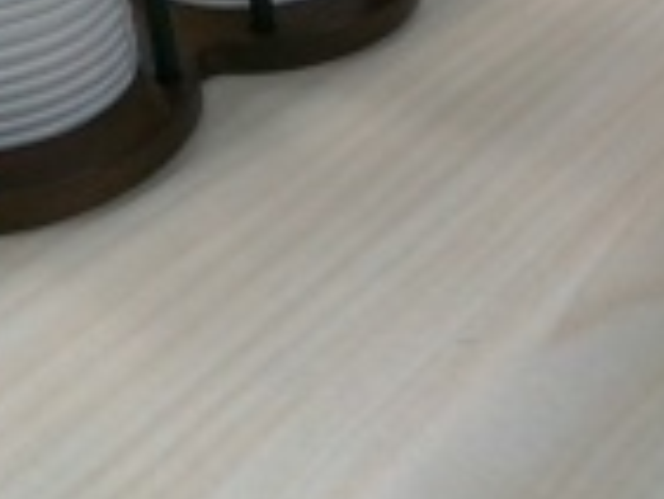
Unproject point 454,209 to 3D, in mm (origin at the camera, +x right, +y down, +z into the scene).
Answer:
(30, -10, 254)

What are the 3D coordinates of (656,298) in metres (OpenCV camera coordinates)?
(0.071, 0.010, 0.226)

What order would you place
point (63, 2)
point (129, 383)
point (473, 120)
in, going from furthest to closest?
point (473, 120), point (63, 2), point (129, 383)

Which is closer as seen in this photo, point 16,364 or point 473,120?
point 16,364

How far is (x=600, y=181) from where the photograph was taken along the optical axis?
26.0 centimetres

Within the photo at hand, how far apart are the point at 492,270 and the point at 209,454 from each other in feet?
0.255

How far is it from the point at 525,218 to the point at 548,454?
0.070 metres

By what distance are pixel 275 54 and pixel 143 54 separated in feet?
0.130

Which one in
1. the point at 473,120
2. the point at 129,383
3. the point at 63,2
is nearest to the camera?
the point at 129,383

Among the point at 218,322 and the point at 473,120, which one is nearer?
the point at 218,322

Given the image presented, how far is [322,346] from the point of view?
221mm

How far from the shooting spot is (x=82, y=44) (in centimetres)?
26.0

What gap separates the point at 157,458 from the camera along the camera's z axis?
20.1 centimetres

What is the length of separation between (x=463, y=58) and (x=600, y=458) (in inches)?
5.96

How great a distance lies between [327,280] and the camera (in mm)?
237

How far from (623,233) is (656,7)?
0.392ft

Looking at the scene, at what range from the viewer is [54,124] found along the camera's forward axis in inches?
10.42

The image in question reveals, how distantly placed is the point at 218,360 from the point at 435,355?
0.046 meters

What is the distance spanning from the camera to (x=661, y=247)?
239 millimetres

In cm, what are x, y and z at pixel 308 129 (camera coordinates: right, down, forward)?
(-0.7, -3.4, 28.5)

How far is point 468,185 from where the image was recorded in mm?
261

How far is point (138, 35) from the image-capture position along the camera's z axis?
0.982 ft

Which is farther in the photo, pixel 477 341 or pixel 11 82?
pixel 11 82
